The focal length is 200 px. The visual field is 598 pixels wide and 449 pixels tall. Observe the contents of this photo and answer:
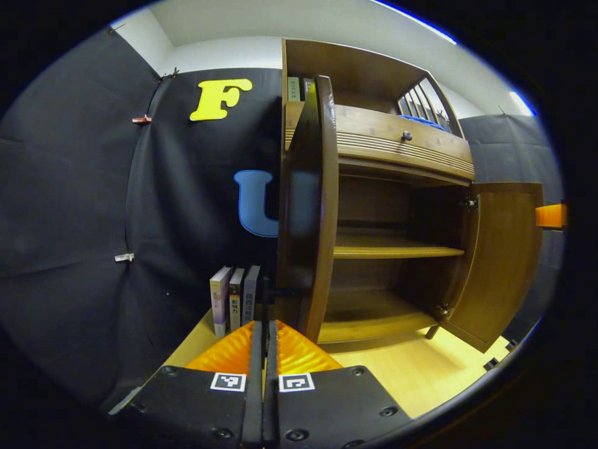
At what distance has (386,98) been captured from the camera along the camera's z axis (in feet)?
2.554

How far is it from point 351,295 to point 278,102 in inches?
41.53

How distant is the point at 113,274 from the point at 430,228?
1.284 metres

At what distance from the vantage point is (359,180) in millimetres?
793

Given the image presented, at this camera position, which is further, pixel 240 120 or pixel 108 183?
pixel 240 120

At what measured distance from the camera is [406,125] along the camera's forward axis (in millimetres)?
407

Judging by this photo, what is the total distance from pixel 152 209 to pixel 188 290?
1.556 ft

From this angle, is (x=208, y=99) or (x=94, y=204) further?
(x=208, y=99)

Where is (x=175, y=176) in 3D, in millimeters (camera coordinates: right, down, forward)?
(-524, -245, 721)

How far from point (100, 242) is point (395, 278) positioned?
1273mm

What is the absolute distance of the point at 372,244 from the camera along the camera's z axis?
55.0 cm

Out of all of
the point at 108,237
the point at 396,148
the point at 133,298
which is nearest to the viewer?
the point at 396,148

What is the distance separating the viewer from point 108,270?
49.6 centimetres

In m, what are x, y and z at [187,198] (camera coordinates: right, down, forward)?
(-0.474, -0.130, 0.750)

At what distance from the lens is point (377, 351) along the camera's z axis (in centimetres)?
47.8

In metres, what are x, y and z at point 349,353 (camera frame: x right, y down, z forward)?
(0.178, 0.441, 0.481)

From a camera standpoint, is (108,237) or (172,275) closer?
(108,237)

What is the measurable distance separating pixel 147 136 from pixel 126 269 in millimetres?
707

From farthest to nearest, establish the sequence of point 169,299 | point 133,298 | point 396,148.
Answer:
point 169,299, point 133,298, point 396,148

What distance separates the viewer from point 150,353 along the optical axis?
24.84 inches

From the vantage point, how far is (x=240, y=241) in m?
0.831

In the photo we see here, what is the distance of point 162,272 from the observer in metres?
0.747

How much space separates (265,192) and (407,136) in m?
0.610
